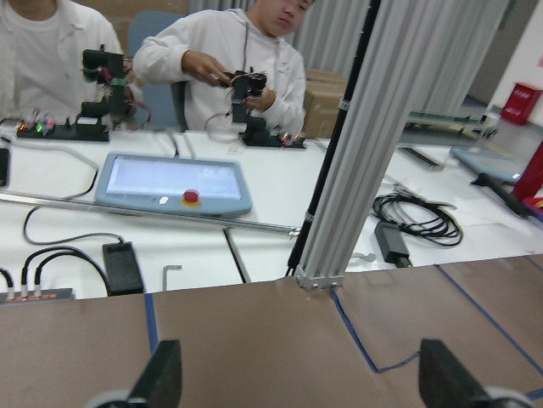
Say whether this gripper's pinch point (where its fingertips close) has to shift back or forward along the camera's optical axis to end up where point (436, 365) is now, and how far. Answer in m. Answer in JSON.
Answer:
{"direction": "back", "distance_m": 0.030}

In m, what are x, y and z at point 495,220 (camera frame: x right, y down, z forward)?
(0.606, 0.040, 1.073)

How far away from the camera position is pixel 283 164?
1.084 metres

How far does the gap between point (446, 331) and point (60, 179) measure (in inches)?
29.29

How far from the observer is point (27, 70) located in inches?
44.98

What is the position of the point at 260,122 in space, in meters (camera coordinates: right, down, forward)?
(-0.039, -0.238, 1.133)

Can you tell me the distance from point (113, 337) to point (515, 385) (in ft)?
1.636

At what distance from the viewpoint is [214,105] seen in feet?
4.618

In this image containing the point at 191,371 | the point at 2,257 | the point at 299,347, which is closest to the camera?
the point at 191,371

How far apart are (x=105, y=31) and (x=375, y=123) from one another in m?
1.138

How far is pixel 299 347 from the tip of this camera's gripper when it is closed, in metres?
0.336

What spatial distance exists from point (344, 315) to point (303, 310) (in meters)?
0.057

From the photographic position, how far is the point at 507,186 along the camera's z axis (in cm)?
127.7

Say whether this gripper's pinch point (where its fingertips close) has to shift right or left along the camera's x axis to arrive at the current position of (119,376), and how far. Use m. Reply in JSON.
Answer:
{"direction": "left", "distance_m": 0.169}

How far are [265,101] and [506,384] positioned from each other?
1.036 meters

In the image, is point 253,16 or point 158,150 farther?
point 253,16

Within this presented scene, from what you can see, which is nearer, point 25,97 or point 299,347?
point 299,347

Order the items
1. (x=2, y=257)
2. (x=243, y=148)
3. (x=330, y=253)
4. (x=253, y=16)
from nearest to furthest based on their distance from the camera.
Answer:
(x=330, y=253) → (x=2, y=257) → (x=243, y=148) → (x=253, y=16)

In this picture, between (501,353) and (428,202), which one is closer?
(501,353)

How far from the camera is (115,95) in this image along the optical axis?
0.959m

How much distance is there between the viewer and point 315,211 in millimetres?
517

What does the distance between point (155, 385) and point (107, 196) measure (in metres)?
0.669

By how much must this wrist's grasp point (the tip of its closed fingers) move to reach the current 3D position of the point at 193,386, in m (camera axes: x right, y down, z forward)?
(-0.095, 0.129, 0.246)

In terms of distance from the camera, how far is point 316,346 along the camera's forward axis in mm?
483

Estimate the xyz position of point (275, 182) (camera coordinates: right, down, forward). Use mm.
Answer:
(4, -58, 980)

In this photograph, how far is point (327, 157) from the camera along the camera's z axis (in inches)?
19.06

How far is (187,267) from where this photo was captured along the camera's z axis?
0.655 metres
